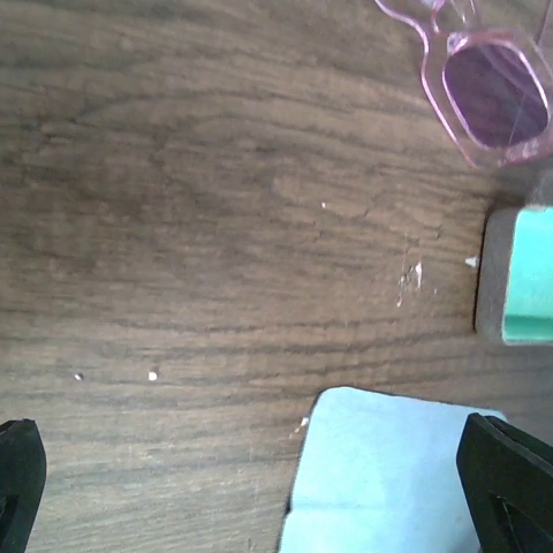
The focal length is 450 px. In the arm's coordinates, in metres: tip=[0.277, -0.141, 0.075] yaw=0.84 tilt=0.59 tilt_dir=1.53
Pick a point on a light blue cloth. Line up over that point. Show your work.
Light blue cloth: pixel (376, 489)
Going straight down, the gripper lands at: (161, 369)
Error right in the picture ~ 0.100 m
Error up in the picture ~ -0.071 m
Picture right, in the arm's axes = (cos(yaw), sin(yaw)) = (cos(0.84), sin(0.84)) = (0.667, 0.745)
Picture up, in the arm's axes = (-sin(yaw), cos(yaw)) = (-0.745, 0.667)
Move = error right * picture right + error up * picture up = 0.100 * (0.667, 0.745) + (-0.071) * (-0.745, 0.667) = (0.120, 0.027) m
Target = tip + move = (0.277, -0.141) + (0.120, 0.027) = (0.397, -0.114) m
Distance to move = sqrt(0.120**2 + 0.027**2) = 0.123 m
Lined up already (within 0.02 m)? 0.123 >= 0.02, so no
